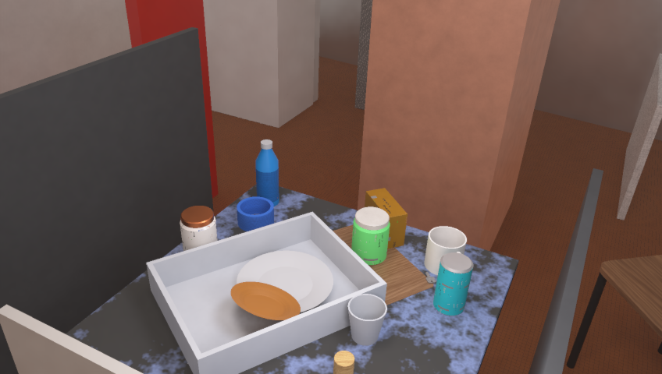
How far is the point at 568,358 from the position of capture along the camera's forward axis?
2.030 meters

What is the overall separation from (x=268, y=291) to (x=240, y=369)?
19.6 centimetres

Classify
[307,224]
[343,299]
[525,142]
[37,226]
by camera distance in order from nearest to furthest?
[343,299] → [37,226] → [307,224] → [525,142]

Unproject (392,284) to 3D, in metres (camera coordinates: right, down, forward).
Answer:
(0.136, 0.218, 1.256)

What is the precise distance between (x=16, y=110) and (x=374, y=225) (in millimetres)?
758

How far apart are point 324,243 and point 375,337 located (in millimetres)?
298

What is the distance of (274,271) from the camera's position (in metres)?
1.270

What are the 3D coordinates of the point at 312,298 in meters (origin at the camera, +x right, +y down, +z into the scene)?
(-0.039, 0.236, 1.188)

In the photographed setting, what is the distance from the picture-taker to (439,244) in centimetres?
134.2

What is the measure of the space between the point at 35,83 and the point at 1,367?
2.022 ft

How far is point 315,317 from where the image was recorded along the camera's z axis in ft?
3.527

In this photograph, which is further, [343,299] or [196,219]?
[196,219]

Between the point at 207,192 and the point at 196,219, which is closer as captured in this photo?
the point at 196,219

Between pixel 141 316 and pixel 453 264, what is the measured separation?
0.639m

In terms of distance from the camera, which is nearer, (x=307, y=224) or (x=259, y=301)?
(x=259, y=301)

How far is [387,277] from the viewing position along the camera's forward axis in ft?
4.185

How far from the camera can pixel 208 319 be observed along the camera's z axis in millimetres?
1142

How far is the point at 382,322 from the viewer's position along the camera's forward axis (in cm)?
107.5

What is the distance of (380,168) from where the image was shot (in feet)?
7.272

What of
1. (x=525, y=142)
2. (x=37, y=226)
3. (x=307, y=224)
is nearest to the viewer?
(x=37, y=226)

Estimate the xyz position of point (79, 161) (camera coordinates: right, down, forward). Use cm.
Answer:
(-56.1, -5.7, 126.0)

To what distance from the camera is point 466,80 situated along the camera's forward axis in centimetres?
189.7

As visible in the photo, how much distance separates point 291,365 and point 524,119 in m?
1.763
